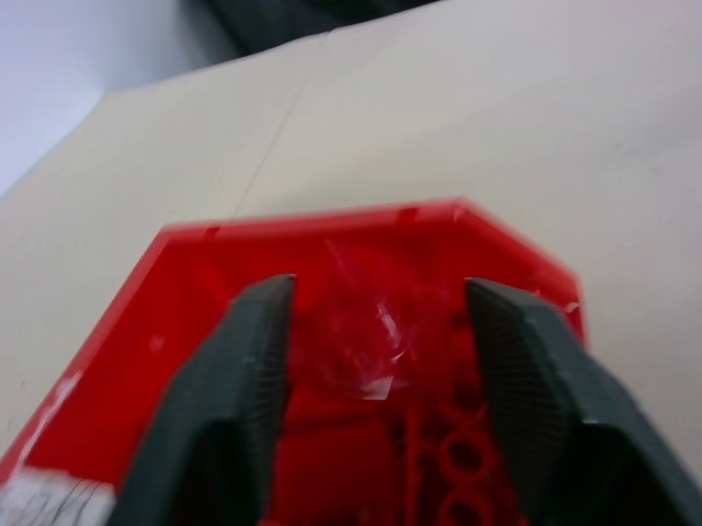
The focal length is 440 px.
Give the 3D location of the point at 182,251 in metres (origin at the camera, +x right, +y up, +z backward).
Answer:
(-0.074, 0.006, -0.192)

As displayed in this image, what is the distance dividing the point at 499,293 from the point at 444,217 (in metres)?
0.06

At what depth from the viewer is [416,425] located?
0.384 feet

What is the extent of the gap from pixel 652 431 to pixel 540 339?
0.02m

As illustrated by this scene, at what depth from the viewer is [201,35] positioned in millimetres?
853

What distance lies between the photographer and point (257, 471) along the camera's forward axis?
0.217 ft

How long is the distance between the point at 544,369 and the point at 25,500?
0.14 metres

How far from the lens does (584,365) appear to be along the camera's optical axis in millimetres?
64

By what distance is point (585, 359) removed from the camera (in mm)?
64

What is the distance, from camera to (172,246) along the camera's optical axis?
0.19 metres

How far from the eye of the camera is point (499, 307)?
0.08 m

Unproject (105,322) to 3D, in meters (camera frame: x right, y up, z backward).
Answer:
(-0.097, -0.023, -0.170)

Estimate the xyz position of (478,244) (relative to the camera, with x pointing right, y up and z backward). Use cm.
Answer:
(4.0, 0.6, -13.6)

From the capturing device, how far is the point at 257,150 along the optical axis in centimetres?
39.4

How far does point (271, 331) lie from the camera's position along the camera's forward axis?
0.07 metres

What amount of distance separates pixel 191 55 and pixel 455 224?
34.46 inches
